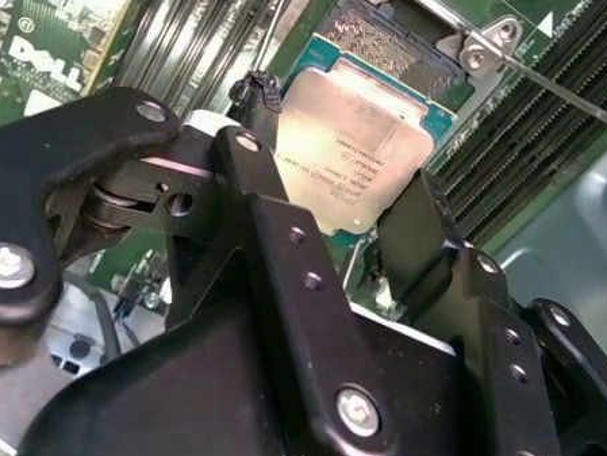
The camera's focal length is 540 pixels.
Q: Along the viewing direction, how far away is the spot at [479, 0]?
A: That's 16.9cm.
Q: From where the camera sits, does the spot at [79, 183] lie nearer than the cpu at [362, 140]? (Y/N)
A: Y
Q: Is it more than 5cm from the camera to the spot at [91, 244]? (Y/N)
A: Y
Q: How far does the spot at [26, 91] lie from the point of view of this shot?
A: Estimated at 19.3cm.
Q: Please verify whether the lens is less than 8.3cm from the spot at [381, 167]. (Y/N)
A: N
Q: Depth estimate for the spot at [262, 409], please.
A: Maybe 6.8cm.
